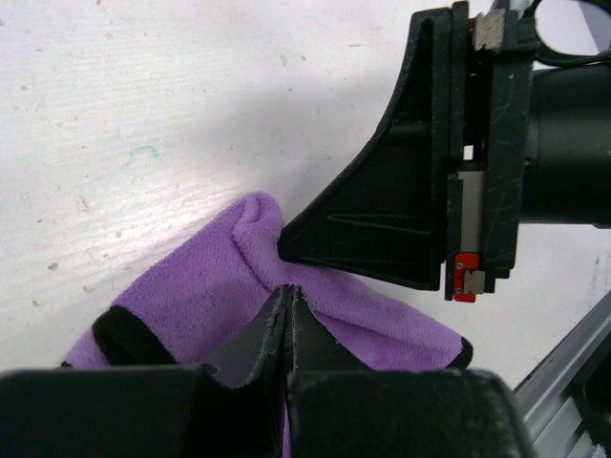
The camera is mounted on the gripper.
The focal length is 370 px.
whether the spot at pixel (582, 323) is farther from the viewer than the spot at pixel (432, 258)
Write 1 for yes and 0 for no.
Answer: 1
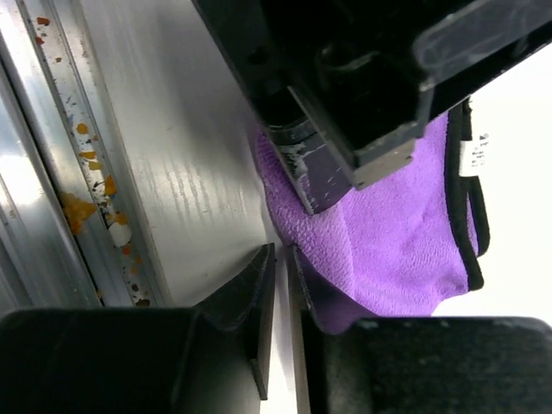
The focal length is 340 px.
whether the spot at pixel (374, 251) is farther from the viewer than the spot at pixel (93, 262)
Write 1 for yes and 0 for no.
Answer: 1
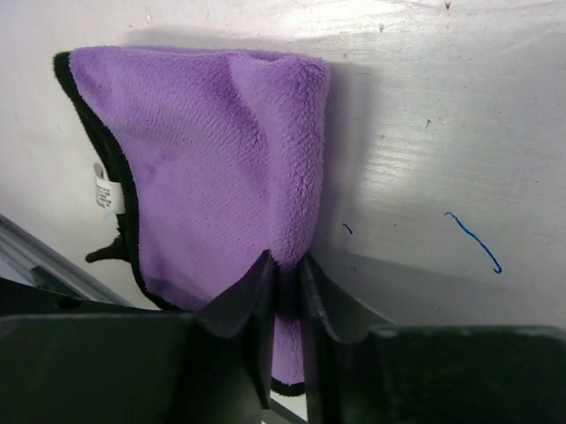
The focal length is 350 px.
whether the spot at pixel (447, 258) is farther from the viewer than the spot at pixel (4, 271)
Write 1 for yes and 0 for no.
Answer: 0
